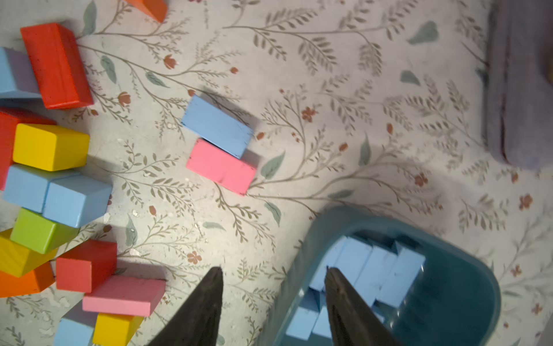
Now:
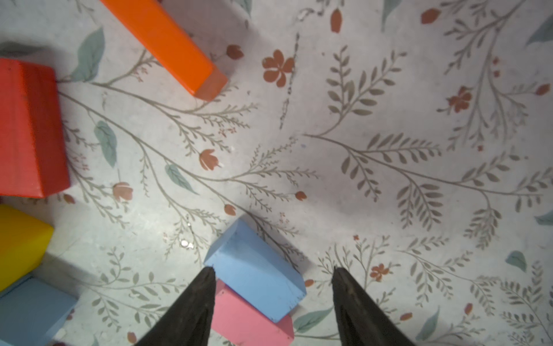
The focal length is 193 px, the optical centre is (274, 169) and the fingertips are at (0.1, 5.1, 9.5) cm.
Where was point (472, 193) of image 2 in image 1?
[351, 35]
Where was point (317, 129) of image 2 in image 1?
[230, 22]
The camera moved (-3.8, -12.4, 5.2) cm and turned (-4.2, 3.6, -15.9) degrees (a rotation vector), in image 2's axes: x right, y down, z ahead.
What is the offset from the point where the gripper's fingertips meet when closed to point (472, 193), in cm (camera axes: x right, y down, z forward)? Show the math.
In image 1: (351, 35)
Lens distortion: small, but non-square pixels can throw off triangulation
Estimated depth ≈ 12.7 cm
Right of the camera = (x − centre x) × depth ÷ focal length = (472 − 274) × 12.7 ÷ 193 = 13.0 cm
Down from the camera = (y − centre y) × depth ÷ focal length = (193 − 169) × 12.7 ÷ 193 = 1.6 cm
Offset = (right, down, depth) − fingertips = (13.0, 1.6, 12.7) − (0.1, 5.1, 9.5) = (12.9, -3.5, 3.2) cm
Between the fingers? no
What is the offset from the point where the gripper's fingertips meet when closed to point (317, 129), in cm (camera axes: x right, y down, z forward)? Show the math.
In image 1: (230, 22)
Lens distortion: small
Corrected for the turn = (230, 22) rotated by (4.2, -3.6, 15.9) degrees = (261, -12)
Parallax in y = -12 − 129 = -141 px
Pixels from centre = -12 − 169 = -181 px
Depth = (focal length × move down − pixels from centre × move ahead) ÷ parallax = (193 × (-12.4) − (-181) × 5.2) ÷ (-141) = (-2393.2 − (-941.2)) ÷ (-141) = -1452 ÷ (-141) = 10.3 cm
Right of the camera = (x − centre x) × depth ÷ focal length = (317 − 274) × 10.3 ÷ 193 = 2.3 cm
Down from the camera = (y − centre y) × depth ÷ focal length = (129 − 169) × 10.3 ÷ 193 = -2.1 cm
Offset = (right, down, depth) − fingertips = (2.3, -2.1, 10.3) − (0.1, 5.1, 9.5) = (2.2, -7.2, 0.8) cm
Between the fingers? no
